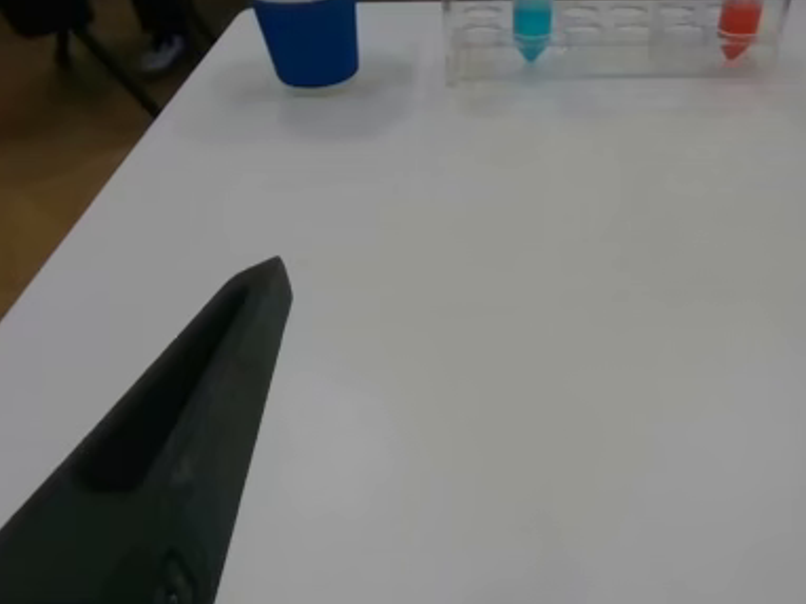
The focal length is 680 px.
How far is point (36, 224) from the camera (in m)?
1.584
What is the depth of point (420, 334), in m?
0.309
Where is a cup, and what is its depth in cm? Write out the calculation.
Location: (300, 34)
Edges: (256, 12), (355, 8)
Apparent size = √((355 - 256)² + (12 - 8)²) = 99 px
True size ≈ 6.4 cm
Distance from the camera = focal length × true size / apparent size = 680 × 6.4 / 99 = 44.0 cm
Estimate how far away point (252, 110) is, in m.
0.462
